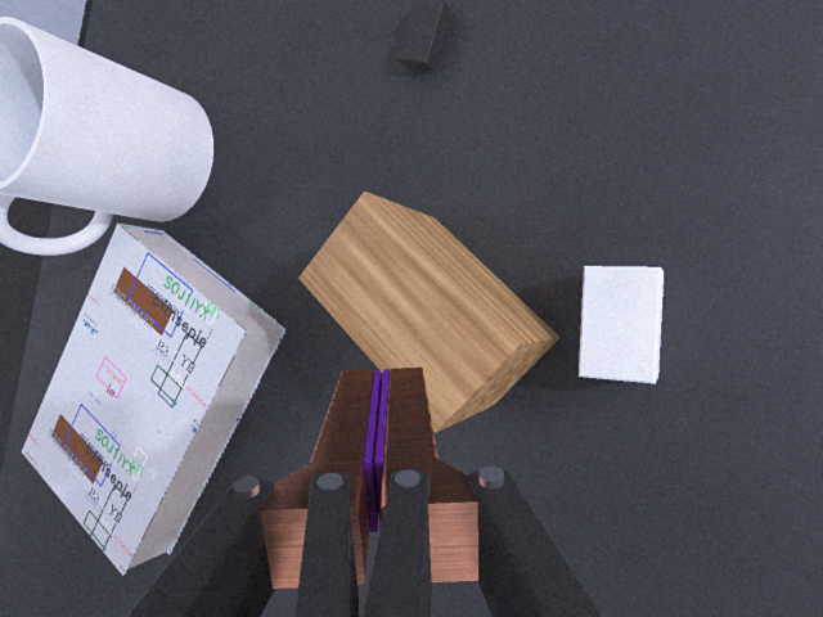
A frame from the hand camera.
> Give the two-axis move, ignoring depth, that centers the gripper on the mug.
15.0 cm left and 5.8 cm up.
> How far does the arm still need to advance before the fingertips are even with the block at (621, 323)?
6.8 cm.
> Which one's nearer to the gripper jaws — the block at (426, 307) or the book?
The block.
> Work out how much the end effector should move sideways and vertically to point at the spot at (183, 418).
11.8 cm left and 8.9 cm down.
